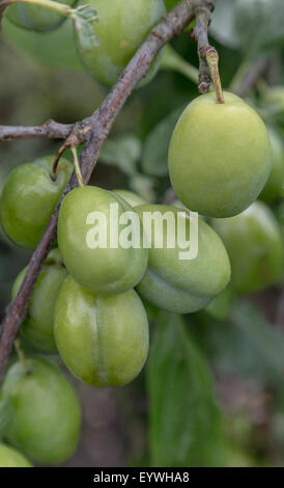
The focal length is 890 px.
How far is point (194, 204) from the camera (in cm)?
27.8
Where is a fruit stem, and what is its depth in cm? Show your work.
Position in the image: (215, 73)
Endpoints: (209, 46), (221, 103)
Apparent size = sqrt((221 - 209)^2 + (103 - 46)^2) = 58 px
Actual size: about 1.8 cm
Depth = focal length * actual size / apparent size = 890 * 1.8 / 58 = 27.6 cm
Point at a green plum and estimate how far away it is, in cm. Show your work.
Position in the image: (219, 156)
Endpoints: (216, 216), (225, 92)
Apparent size = sqrt((225 - 216)^2 + (216 - 92)^2) = 124 px
Actual size: about 3.7 cm
Depth = focal length * actual size / apparent size = 890 * 3.7 / 124 = 26.6 cm
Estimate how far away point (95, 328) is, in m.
0.281
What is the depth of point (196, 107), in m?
0.272
